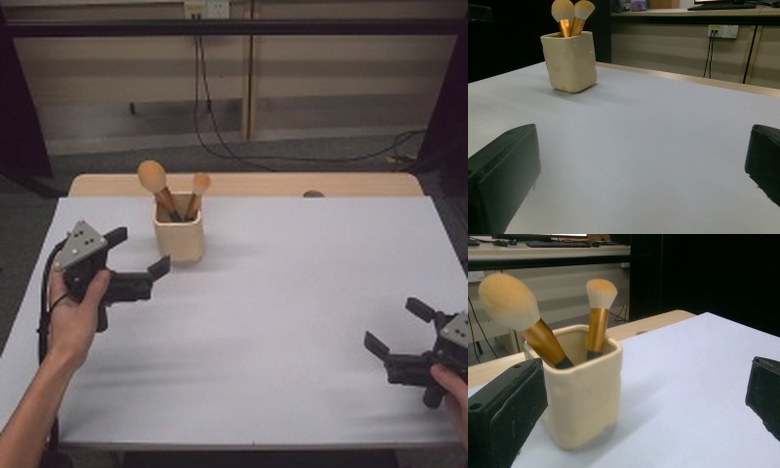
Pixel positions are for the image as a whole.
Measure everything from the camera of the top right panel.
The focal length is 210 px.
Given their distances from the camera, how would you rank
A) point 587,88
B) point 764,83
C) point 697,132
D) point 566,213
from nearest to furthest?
point 566,213 < point 697,132 < point 587,88 < point 764,83

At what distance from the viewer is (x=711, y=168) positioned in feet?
0.739

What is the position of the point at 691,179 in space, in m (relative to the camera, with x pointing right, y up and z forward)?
(0.068, -0.063, 0.214)

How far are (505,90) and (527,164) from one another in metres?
0.454

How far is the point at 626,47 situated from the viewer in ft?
5.570

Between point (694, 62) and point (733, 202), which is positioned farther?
point (694, 62)

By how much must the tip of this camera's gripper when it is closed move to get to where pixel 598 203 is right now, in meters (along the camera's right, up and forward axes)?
(-0.032, -0.073, 0.082)

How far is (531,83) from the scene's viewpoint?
49.7cm

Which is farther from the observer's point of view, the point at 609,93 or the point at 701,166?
the point at 609,93

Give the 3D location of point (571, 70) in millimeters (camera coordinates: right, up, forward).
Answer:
(-99, 88, 400)

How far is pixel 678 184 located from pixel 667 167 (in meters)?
0.026

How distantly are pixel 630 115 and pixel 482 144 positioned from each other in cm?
21.4

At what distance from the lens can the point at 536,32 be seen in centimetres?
97.3

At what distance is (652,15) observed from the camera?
1.291 metres

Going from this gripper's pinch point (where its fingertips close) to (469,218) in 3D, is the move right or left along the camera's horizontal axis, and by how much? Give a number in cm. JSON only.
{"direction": "left", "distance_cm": 5.0}

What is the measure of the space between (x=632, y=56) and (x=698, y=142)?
5.027ft

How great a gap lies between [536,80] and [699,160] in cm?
42.9

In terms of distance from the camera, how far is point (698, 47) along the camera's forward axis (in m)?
1.412

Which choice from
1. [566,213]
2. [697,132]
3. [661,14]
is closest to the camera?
[566,213]

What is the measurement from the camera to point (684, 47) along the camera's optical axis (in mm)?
1459

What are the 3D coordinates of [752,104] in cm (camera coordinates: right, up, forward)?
(20.9, 2.0, 34.5)

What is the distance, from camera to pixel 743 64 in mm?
1322

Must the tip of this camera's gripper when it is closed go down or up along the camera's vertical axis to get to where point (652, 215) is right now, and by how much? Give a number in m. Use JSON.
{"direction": "down", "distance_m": 0.077}

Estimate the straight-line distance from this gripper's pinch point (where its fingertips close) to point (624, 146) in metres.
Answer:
0.158

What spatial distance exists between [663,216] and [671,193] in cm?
2.7

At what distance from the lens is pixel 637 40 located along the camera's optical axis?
5.319ft
